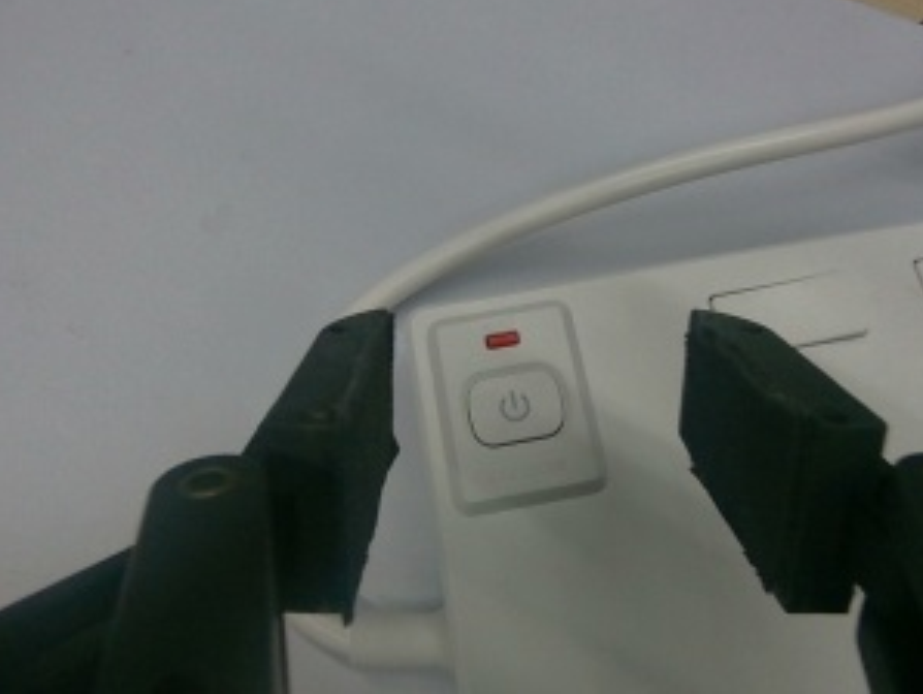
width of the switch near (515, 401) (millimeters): 18
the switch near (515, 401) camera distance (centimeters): 13.0
